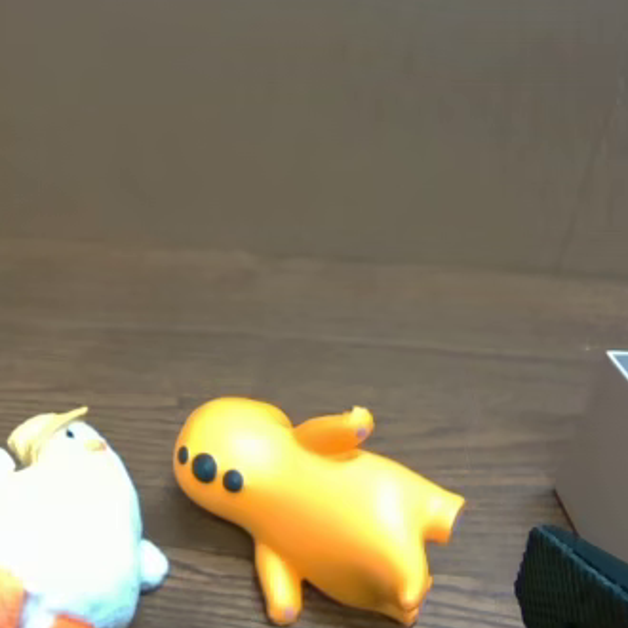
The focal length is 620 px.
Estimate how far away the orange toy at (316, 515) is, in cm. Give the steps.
Physical size ≈ 11.2 cm
Edge pixels: (201, 506), (453, 526)
Size in the image = sqrt((453 - 201)^2 + (526 - 506)^2) = 253 px
Distance from the camera = focal length * physical size / size in the image = 620 * 11.2 / 253 = 27.4 cm
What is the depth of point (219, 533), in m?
0.32
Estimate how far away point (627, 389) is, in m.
0.28
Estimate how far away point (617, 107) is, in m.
0.51
